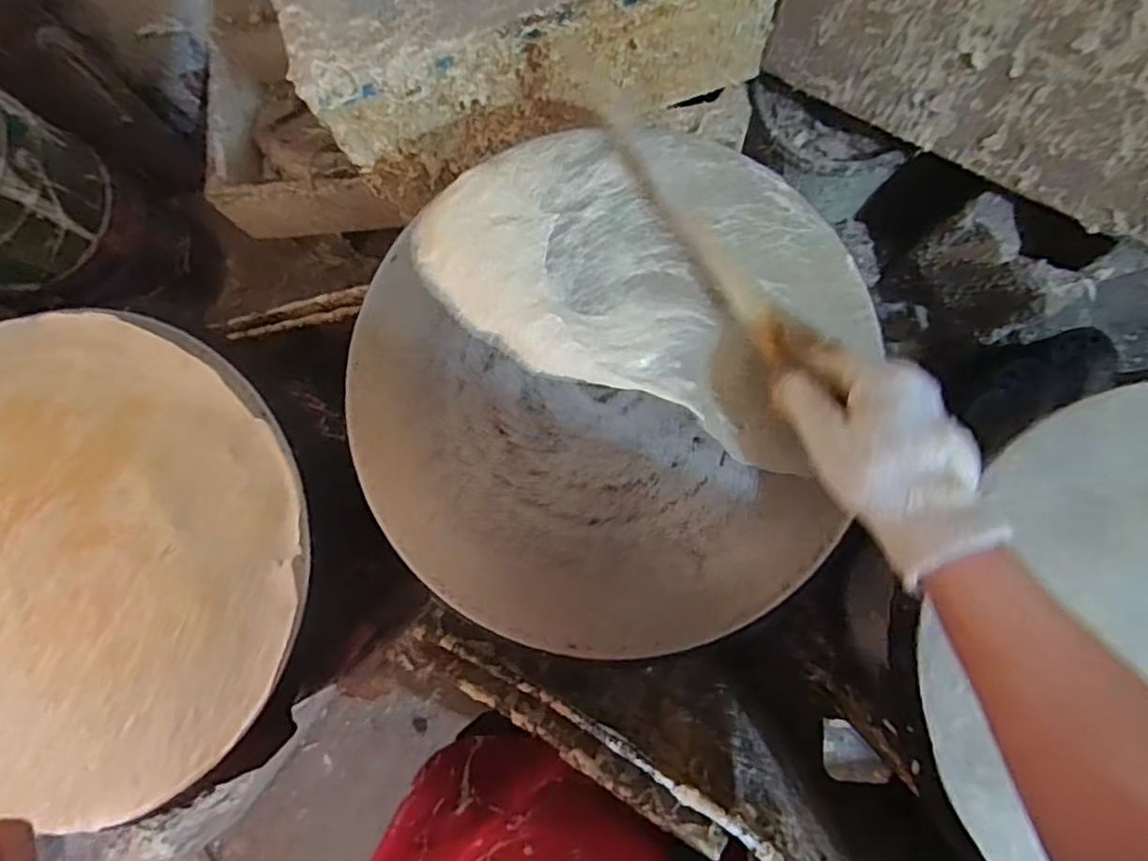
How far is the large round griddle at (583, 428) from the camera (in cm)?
46.4
